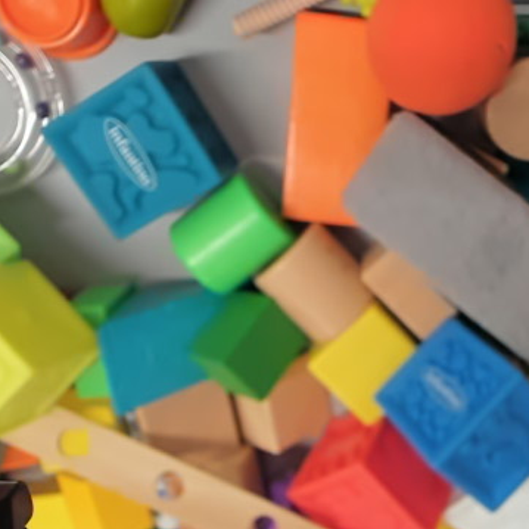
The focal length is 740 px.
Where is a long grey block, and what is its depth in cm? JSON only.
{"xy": [492, 248], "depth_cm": 30.4}
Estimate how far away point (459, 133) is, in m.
0.353
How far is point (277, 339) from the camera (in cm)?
35.6
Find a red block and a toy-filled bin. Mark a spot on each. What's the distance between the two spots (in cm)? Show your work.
Red block: pixel (367, 487), depth ≈ 34.4 cm
Toy-filled bin: pixel (58, 226), depth ≈ 37.4 cm
Gap in the image plane ≈ 19.7 cm
Depth gap = 37.4 − 34.4 = 3.0 cm
Distance = √(gap in the image plane² + depth gap²) = √(19.7² + 3.0²) = 19.9 cm
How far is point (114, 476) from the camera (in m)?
0.358
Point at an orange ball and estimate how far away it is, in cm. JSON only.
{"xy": [442, 34], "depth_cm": 27.7}
